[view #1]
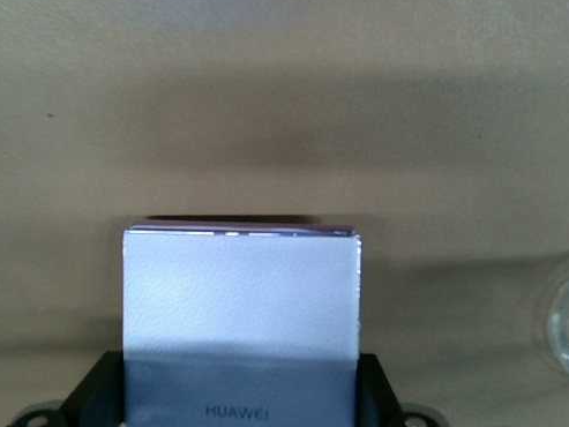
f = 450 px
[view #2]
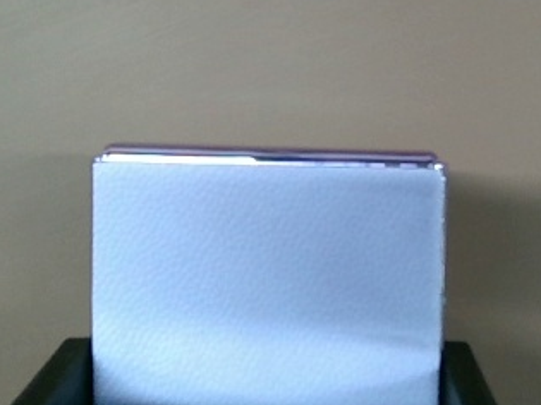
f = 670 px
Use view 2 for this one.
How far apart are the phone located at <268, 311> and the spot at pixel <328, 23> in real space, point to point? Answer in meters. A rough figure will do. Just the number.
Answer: 0.09
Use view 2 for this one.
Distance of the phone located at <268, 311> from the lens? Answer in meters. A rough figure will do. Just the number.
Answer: 0.14
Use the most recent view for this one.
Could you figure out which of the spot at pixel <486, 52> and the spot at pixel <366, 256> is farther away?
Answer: spot at pixel <486, 52>
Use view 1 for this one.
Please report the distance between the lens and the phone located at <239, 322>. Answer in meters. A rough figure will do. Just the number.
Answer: 0.14
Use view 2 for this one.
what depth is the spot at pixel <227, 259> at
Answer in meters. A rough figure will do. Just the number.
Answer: 0.14
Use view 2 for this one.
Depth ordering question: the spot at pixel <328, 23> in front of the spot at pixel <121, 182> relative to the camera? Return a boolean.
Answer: False
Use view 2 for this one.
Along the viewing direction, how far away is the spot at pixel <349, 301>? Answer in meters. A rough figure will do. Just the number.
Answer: 0.14
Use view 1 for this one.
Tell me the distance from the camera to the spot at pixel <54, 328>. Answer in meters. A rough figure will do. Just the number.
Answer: 0.16
